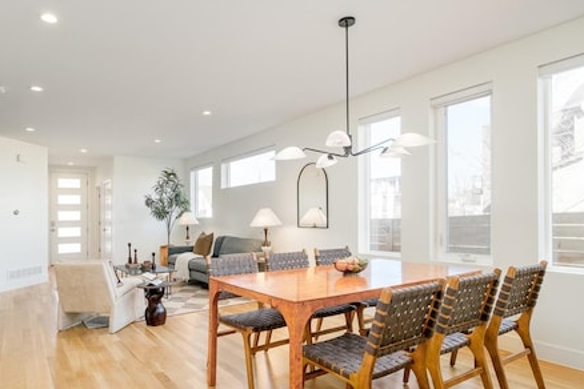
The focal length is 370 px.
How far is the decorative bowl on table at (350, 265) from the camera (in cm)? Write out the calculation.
Endpoints: (333, 264), (368, 264)
Real span ≈ 24.8 cm
Span in the image = 368 - 333 = 35 px
Depth = focal length · real span / span in the image = 370 · 24.8 / 35 = 262.2 cm
